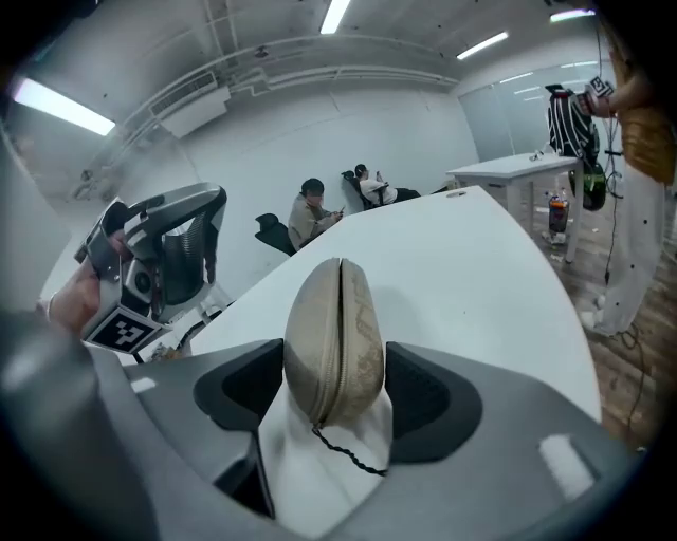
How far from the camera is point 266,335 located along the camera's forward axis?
0.721 ft

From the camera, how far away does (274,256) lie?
245.1 cm

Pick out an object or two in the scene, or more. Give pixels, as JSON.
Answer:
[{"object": "thin dark cord", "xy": [345, 451]}, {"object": "glasses case", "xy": [335, 338]}]

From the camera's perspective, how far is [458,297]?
0.141 m

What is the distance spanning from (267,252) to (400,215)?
7.583 feet

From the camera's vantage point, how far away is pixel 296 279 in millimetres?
356

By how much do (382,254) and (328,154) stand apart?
2599 millimetres

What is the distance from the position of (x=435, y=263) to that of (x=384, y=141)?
3.259m

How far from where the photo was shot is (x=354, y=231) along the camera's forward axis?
0.501 metres

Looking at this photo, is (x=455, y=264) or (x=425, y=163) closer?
(x=455, y=264)

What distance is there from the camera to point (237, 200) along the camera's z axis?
2.033m

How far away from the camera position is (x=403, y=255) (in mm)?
263

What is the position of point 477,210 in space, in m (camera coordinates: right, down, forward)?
(0.306, -0.114, 0.266)

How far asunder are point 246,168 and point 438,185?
3.851 m

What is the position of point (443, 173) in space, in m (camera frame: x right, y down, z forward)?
(2.561, -2.124, 3.043)

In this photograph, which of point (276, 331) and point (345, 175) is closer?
point (276, 331)

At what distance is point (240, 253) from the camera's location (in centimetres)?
225.1

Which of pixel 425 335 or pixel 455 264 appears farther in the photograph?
pixel 455 264
